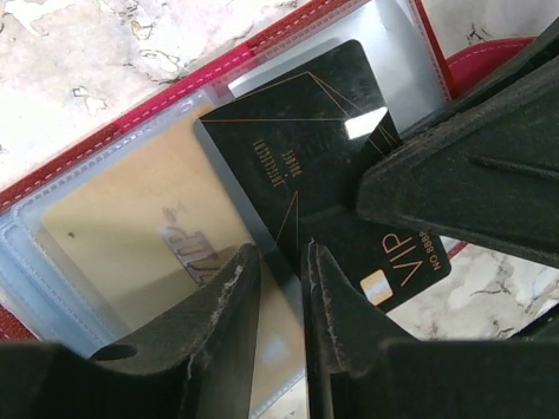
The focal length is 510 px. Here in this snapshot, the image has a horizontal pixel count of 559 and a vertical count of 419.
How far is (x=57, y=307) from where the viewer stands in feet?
0.458

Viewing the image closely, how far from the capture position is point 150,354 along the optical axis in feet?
0.243

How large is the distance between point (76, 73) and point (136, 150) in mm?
26

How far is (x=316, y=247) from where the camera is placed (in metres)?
0.138

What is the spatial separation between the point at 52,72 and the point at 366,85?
0.087 meters

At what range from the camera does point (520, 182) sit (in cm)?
13.6

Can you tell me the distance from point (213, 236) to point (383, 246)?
0.055 m

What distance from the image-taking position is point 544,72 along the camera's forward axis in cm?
12.4

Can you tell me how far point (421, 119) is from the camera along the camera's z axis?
16.2 cm

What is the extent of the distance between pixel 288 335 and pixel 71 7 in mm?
115

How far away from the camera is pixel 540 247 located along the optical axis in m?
0.136

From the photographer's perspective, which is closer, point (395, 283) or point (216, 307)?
point (216, 307)

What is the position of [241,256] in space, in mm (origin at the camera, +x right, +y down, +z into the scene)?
(-9, 12, 132)

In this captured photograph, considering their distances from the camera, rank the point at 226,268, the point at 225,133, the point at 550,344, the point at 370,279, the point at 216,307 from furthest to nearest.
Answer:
1. the point at 370,279
2. the point at 225,133
3. the point at 226,268
4. the point at 216,307
5. the point at 550,344

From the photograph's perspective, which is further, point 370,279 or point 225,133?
point 370,279

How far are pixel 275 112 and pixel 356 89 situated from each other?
26 mm

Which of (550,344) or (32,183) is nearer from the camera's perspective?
(550,344)

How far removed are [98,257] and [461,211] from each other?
0.329ft

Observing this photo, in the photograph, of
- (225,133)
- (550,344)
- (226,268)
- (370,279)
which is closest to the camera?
(550,344)

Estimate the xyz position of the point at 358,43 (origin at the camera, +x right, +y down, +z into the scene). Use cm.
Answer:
(2.4, -5.0, 15.1)

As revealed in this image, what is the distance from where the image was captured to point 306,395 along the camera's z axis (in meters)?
0.184

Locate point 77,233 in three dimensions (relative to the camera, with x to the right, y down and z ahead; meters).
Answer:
(-0.052, 0.006, 0.136)

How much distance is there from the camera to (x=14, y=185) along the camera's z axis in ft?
0.450
